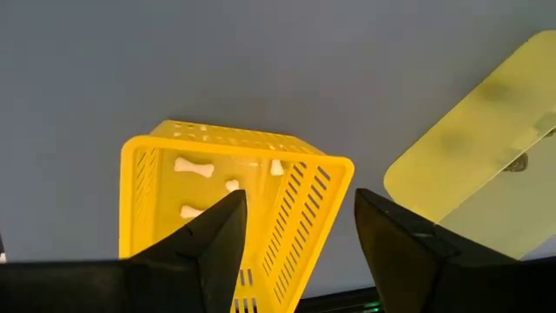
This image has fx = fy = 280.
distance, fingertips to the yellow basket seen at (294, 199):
9.2 cm
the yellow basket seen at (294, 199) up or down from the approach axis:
down
